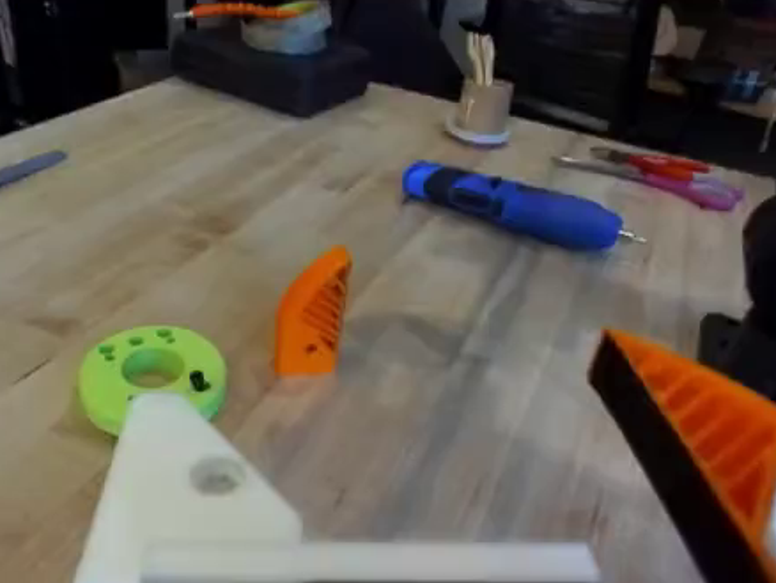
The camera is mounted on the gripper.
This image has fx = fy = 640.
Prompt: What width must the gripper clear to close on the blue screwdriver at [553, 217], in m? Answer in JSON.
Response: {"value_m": 0.042}

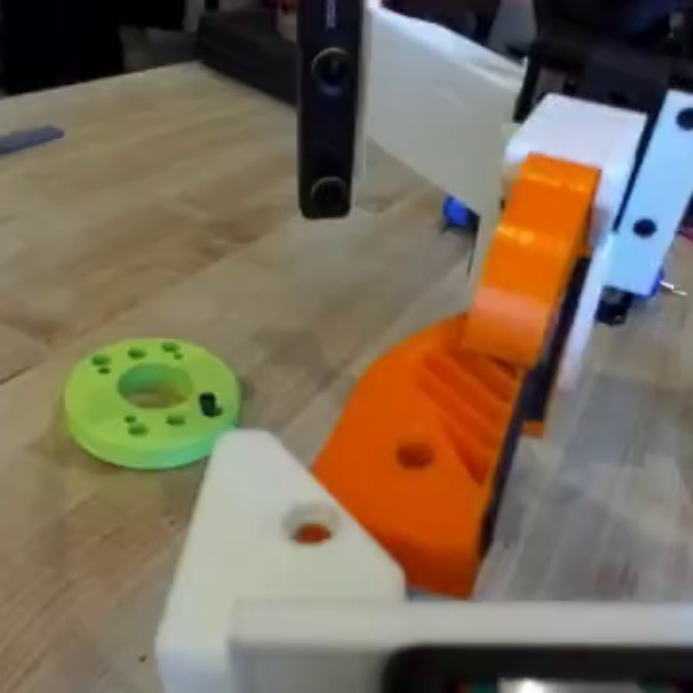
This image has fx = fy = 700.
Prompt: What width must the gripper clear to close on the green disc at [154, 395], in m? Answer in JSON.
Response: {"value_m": 0.085}

